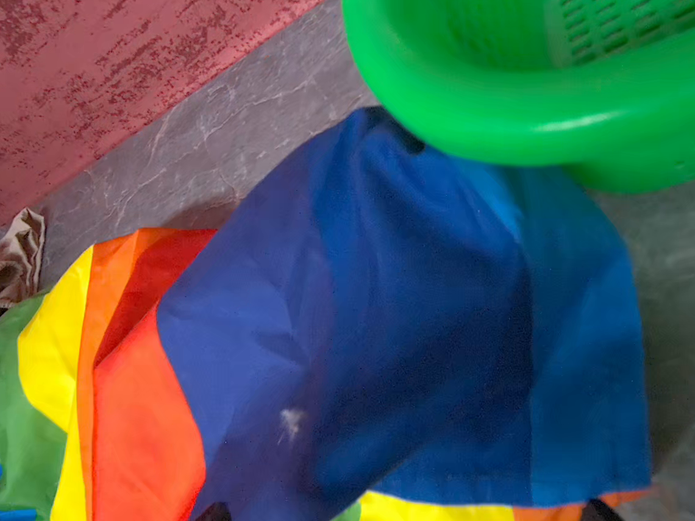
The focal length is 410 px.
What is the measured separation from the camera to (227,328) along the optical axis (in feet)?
0.507

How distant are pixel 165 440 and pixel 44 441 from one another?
0.562 ft

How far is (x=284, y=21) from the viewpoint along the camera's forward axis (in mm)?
330

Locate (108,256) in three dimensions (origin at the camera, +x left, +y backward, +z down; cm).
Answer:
(13.0, -24.7, -0.1)

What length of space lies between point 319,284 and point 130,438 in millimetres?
102

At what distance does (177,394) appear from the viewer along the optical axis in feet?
0.535

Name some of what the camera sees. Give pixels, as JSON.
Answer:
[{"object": "green perforated basket", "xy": [644, 125]}]

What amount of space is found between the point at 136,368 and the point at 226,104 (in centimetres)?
23.4

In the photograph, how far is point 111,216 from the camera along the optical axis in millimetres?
414

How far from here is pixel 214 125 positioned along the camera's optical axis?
0.349m

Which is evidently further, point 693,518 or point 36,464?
point 36,464

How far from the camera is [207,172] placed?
13.13 inches

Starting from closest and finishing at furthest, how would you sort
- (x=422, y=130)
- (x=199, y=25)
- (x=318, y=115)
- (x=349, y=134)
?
(x=422, y=130) → (x=349, y=134) → (x=318, y=115) → (x=199, y=25)

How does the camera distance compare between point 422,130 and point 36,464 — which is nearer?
point 422,130

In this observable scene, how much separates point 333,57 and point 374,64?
19.8 cm

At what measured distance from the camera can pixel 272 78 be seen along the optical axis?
31.7cm

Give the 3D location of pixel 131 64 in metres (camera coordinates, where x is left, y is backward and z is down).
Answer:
(0.188, -0.407, -0.161)

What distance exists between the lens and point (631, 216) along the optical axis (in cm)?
13.8
